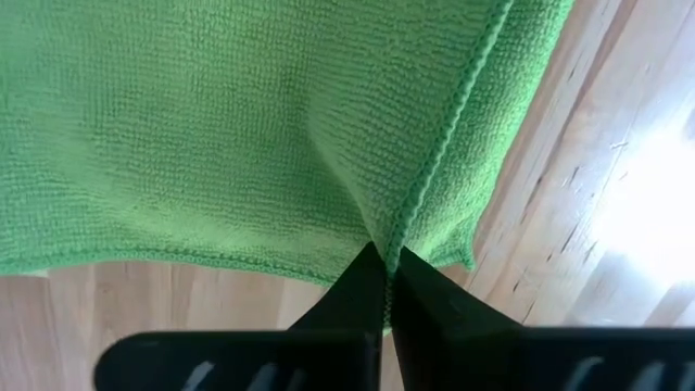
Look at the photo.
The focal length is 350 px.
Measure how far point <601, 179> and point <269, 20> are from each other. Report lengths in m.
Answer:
0.131
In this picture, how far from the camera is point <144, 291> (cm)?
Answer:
13.5
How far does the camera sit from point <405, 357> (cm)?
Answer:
8.1
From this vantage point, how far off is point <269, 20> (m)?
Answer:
0.099
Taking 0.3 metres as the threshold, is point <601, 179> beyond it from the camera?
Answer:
No
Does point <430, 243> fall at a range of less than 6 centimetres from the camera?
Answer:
No
